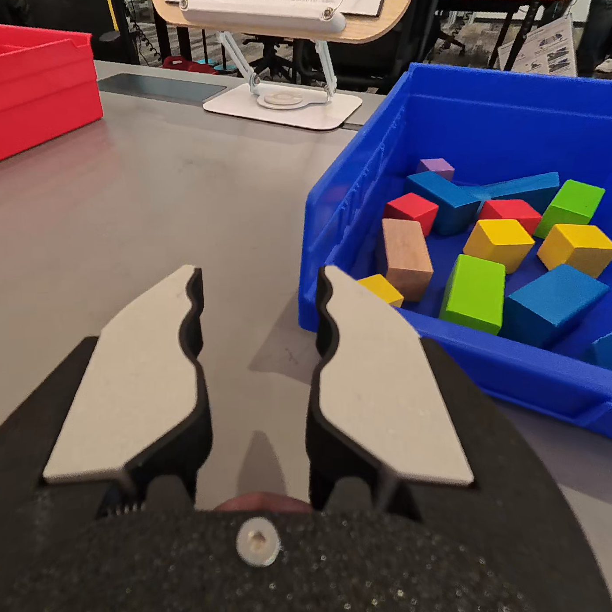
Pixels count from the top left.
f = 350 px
the depth at the grey bench seen at x=23, y=262? Use cm. About 26.7 centimeters.
Report the point-to-point distance between pixel x=79, y=264 and the grey bench seen at x=23, y=262. Use cm. About 4.8 centimeters.
how far away is pixel x=464, y=140 from the camera in this shot
Use cm. About 37.4 centimeters.
Which is farther away in this picture, pixel x=272, y=103 or pixel x=166, y=45? Pixel x=166, y=45.
